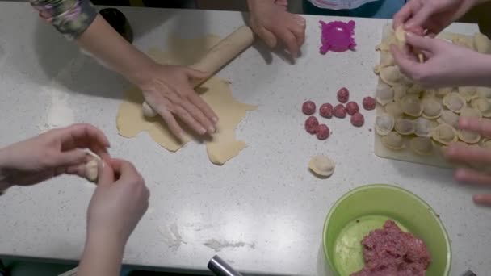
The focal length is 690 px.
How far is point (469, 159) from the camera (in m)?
1.091
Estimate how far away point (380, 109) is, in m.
1.190
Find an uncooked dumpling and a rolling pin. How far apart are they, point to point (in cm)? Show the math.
Uncooked dumpling: at (392, 76), depth: about 120.0 cm
Rolling pin: at (217, 57), depth: about 123.7 cm
Difference in the image plane: about 30.9 cm
Depth difference = 123.7 - 120.0 = 3.7 cm
Straight-line distance = sqrt(difference in the image plane^2 + depth difference^2) = sqrt(30.9^2 + 3.7^2) = 31.1 cm
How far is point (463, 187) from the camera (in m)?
1.111
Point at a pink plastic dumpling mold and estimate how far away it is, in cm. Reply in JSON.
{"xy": [337, 36], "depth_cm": 127.1}
